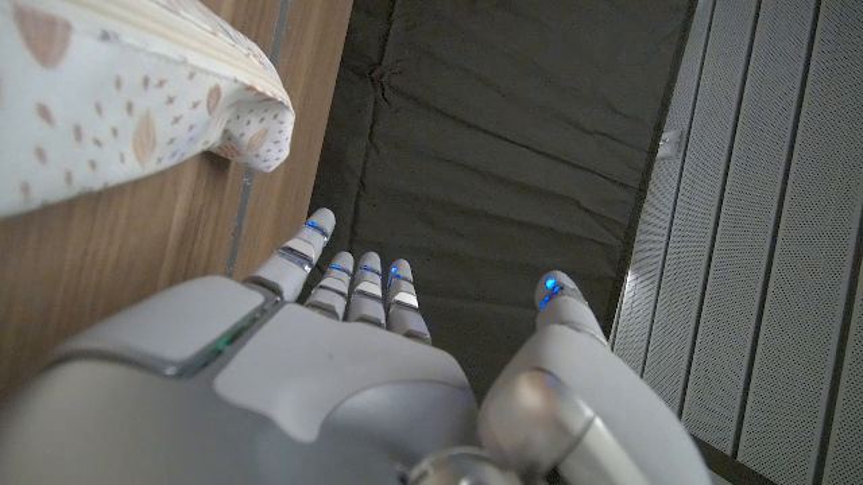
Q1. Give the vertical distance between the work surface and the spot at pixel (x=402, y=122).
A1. 129 millimeters.

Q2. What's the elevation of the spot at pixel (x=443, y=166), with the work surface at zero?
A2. 238 millimeters.

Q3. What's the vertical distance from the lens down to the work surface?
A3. 111 millimeters.

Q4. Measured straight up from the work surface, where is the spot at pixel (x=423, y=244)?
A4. 230 millimeters.

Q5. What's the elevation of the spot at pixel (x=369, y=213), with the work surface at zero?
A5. 100 millimeters.

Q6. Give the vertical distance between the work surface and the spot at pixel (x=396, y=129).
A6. 118 millimeters.

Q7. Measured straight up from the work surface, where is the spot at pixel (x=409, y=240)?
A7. 198 millimeters.

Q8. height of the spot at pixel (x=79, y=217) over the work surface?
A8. 0 millimeters.

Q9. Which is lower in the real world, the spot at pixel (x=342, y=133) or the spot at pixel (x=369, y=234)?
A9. The spot at pixel (x=342, y=133).

